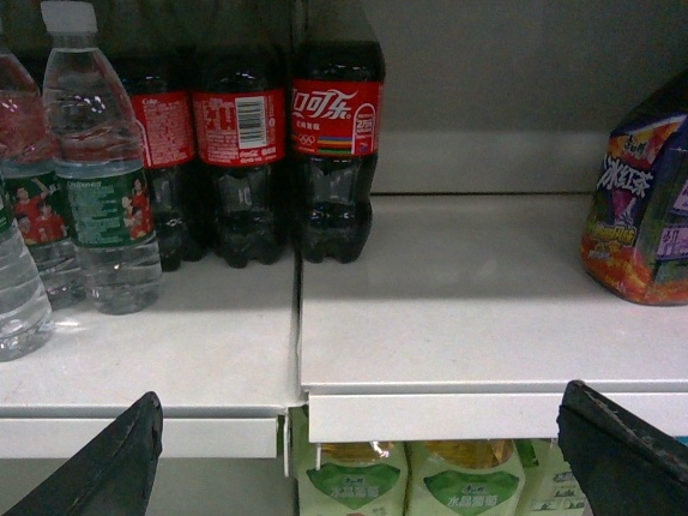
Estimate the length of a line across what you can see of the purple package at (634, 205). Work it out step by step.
Actual size ≈ 15.3 cm
Endpoints: (634, 109), (634, 301)
Size in the image = 301 - 109 = 192 px
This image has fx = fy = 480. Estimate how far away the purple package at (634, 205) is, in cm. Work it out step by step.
Distance = focal length * actual size / size in the image = 480 * 15.3 / 192 = 38.2 cm
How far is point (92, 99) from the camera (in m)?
0.324
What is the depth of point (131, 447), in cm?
8.4
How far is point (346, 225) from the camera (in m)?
0.434
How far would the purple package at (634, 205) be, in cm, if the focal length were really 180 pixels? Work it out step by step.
Distance = focal length * actual size / size in the image = 180 * 15.3 / 192 = 14.3 cm
